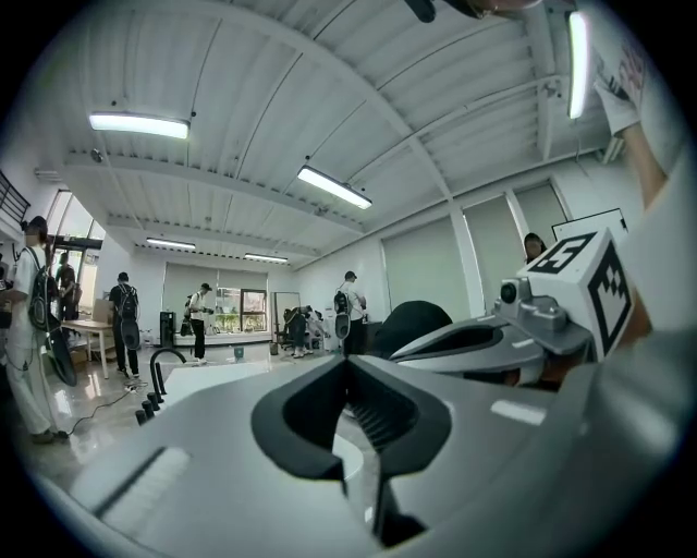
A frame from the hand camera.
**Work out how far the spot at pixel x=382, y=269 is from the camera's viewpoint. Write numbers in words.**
Three hundred fifty-two centimetres

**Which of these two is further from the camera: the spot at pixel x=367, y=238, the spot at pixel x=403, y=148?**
The spot at pixel x=367, y=238

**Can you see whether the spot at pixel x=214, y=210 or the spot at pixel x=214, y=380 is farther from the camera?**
The spot at pixel x=214, y=210

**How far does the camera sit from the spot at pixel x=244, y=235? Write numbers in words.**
Three hundred sixty centimetres

